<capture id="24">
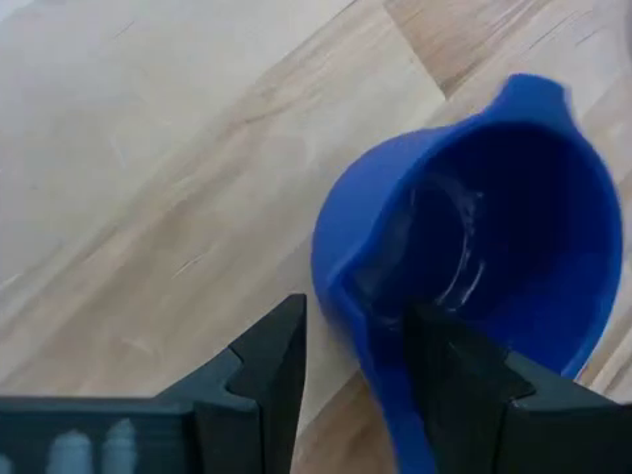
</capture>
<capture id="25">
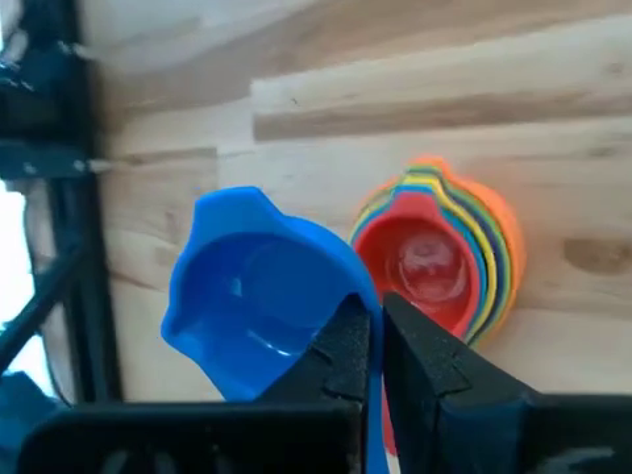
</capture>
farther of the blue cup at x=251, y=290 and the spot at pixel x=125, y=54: the spot at pixel x=125, y=54
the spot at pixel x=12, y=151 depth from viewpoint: 40.5 centimetres
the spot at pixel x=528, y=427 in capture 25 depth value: 3.7 centimetres
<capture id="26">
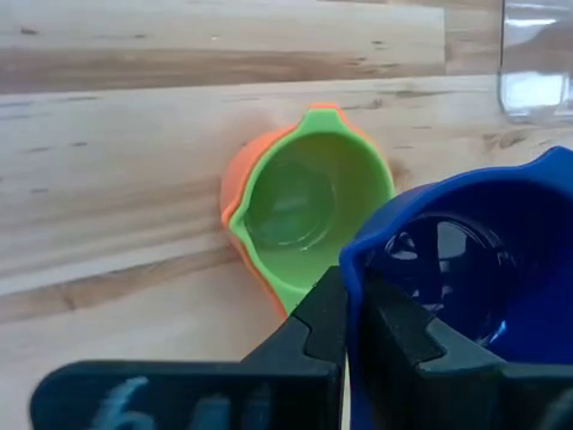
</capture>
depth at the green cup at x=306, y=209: 23.2 centimetres
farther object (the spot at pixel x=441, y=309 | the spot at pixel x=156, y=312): the spot at pixel x=156, y=312
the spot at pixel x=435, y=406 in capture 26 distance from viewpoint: 5.0 centimetres
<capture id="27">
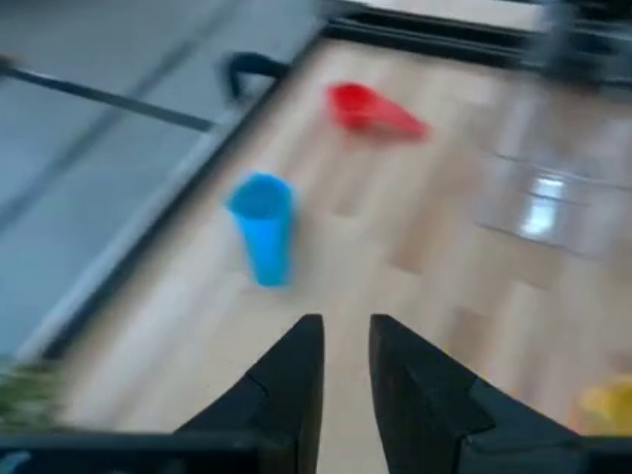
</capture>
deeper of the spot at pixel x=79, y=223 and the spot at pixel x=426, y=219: the spot at pixel x=79, y=223
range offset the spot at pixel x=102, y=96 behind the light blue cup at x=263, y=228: 175.6 centimetres
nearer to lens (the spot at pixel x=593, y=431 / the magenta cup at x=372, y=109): the spot at pixel x=593, y=431
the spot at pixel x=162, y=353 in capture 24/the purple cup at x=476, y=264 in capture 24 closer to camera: the spot at pixel x=162, y=353 in capture 24
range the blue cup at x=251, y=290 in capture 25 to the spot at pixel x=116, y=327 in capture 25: 42.1 centimetres
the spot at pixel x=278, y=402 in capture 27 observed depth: 6.5 centimetres
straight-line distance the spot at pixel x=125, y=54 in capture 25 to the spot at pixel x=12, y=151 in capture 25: 13.9 centimetres
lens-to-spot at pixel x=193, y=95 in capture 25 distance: 35.0 centimetres
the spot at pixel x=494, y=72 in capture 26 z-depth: 28.0 centimetres
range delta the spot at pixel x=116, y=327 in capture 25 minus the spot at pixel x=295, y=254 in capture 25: 36.8 centimetres
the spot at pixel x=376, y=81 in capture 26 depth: 24.4 centimetres
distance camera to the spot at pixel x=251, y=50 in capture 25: 30.9 centimetres
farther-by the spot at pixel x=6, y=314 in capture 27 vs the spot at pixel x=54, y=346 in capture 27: 106.7 centimetres
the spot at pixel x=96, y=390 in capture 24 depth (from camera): 11.3 centimetres
